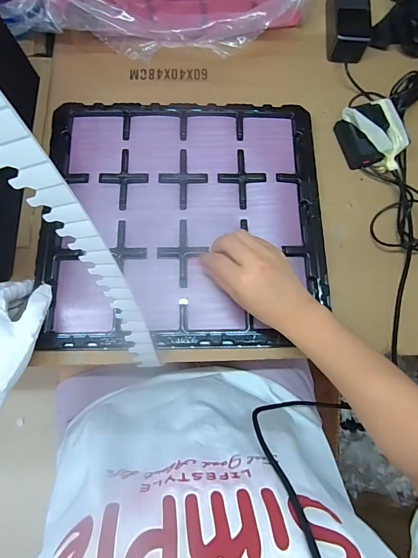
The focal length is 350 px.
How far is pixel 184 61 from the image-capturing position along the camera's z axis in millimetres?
512

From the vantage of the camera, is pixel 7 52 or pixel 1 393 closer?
pixel 1 393

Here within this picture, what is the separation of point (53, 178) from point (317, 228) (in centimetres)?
35.2

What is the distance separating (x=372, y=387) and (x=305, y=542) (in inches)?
6.24

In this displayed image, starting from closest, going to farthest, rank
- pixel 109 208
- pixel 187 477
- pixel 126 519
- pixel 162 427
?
1. pixel 126 519
2. pixel 187 477
3. pixel 162 427
4. pixel 109 208

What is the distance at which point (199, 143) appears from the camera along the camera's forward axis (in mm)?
483

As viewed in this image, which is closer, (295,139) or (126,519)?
(126,519)

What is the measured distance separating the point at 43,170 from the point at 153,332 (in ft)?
0.857

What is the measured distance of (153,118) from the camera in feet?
1.572

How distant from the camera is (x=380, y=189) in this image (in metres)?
0.485

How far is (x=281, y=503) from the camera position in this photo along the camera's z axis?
11.25 inches

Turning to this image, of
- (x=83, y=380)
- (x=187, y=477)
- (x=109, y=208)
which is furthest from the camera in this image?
(x=83, y=380)

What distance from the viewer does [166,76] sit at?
1.685 ft

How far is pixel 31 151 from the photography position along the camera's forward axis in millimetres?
192

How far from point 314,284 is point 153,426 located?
256 mm

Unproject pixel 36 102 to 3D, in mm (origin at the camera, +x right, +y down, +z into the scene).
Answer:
(-265, -272, 504)

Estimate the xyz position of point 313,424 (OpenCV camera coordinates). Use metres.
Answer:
(0.149, 0.202, 0.529)

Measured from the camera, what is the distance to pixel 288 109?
0.487m

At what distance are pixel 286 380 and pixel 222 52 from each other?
0.476 m

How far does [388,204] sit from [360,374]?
0.250 meters

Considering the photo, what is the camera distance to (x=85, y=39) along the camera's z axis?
508 mm

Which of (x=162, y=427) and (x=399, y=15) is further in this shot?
(x=399, y=15)

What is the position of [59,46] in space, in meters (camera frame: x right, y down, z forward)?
(-0.237, -0.368, 0.509)
